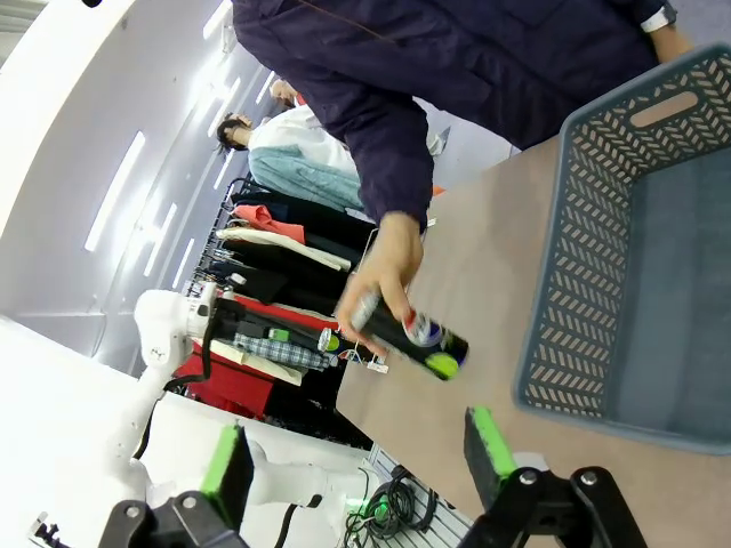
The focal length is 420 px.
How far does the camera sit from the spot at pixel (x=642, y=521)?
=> 292 mm.
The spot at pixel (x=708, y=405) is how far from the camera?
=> 257 mm.
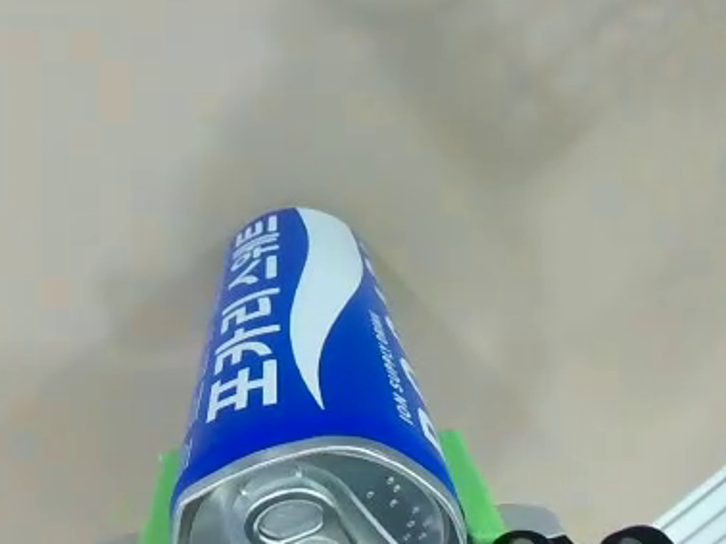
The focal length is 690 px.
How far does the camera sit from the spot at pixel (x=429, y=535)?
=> 111 mm.
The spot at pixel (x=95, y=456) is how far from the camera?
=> 247 mm.
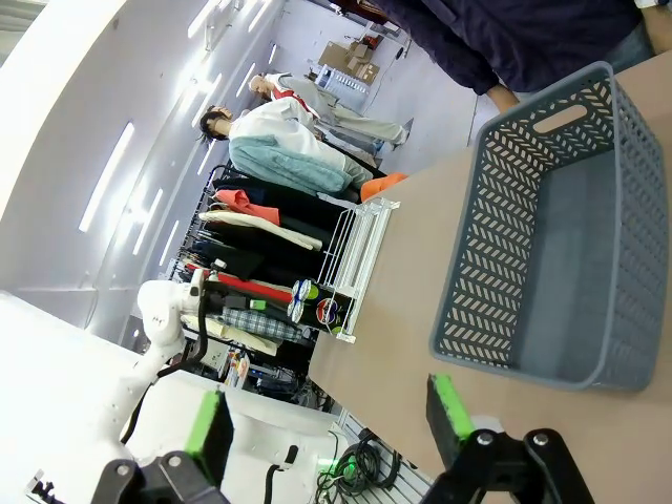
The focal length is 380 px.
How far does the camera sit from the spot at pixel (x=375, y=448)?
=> 866 mm.
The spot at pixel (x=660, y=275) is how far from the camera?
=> 268 mm.
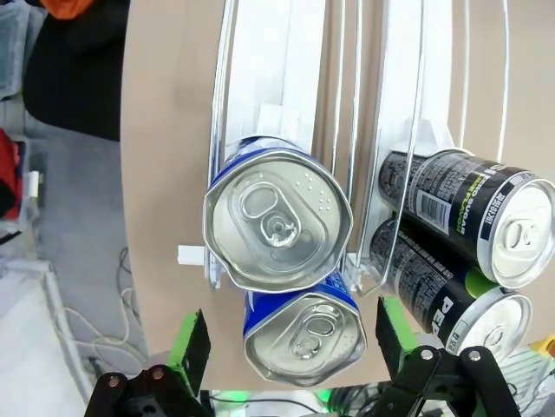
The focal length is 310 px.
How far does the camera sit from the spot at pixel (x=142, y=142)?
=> 224 mm.
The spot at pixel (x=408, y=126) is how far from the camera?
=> 236 mm.
